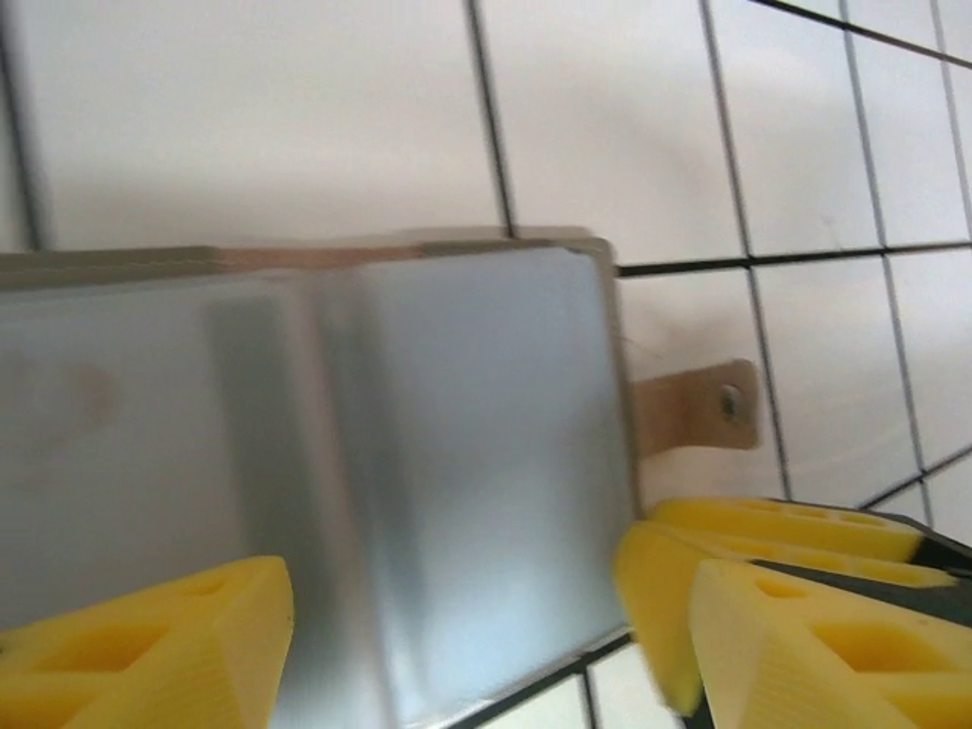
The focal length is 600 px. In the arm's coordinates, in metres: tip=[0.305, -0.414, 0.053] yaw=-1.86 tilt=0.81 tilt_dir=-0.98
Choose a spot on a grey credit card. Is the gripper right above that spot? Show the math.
Grey credit card: at (471, 456)
Going straight down, the gripper lands at: (402, 556)
Gap right in the picture ≈ 0.016 m
Gap up in the picture ≈ 0.019 m
Picture right, in the arm's axes = (cos(yaw), sin(yaw)) = (cos(-1.86), sin(-1.86)) = (-0.285, -0.958)
Picture up, in the arm's axes = (-sin(yaw), cos(yaw)) = (0.958, -0.285)
Move = gap right × picture right + gap up × picture up = 0.016 × (-0.285, -0.958) + 0.019 × (0.958, -0.285) = (0.014, -0.021) m
New position = tip + move = (0.305, -0.414) + (0.014, -0.021) = (0.319, -0.435) m
Length of the move = √(0.014² + (-0.021)²) = 0.025 m
Lined up (within 0.02 m)? 0.025 ≥ 0.02, so no
